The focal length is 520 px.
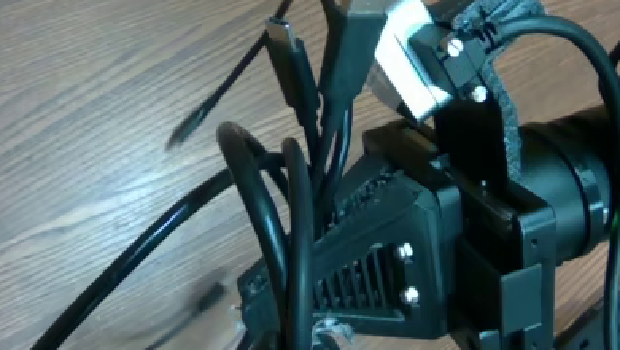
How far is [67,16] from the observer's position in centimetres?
49.3

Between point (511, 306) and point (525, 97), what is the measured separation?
541 mm

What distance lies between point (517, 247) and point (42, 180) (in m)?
0.417

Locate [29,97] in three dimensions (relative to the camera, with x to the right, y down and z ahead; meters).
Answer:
(-0.255, -0.070, 0.465)

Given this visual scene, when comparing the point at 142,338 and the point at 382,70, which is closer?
the point at 382,70

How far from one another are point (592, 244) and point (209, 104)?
0.393 meters

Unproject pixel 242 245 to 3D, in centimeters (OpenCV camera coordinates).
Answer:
(-6.5, 6.8, 49.6)

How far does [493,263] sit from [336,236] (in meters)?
0.055

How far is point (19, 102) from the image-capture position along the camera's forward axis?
462 millimetres

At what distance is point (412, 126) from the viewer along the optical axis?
23.3cm

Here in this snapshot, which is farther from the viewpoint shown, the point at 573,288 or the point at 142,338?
the point at 573,288

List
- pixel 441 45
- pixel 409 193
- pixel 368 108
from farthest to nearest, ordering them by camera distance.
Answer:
pixel 368 108
pixel 409 193
pixel 441 45

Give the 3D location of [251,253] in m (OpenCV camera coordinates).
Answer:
(-0.056, 0.076, 0.497)

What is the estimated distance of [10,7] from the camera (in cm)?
47.8

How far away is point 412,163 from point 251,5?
0.413m

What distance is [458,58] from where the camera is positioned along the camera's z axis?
0.535 feet

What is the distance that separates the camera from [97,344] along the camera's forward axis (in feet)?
1.435

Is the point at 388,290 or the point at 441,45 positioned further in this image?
the point at 388,290

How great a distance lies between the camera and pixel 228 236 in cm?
49.5

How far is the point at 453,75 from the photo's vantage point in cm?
16.5

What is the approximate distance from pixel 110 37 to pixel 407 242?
422 mm

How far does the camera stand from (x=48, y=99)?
47.0 centimetres

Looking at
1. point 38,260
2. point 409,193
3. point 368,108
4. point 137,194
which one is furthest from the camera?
point 368,108
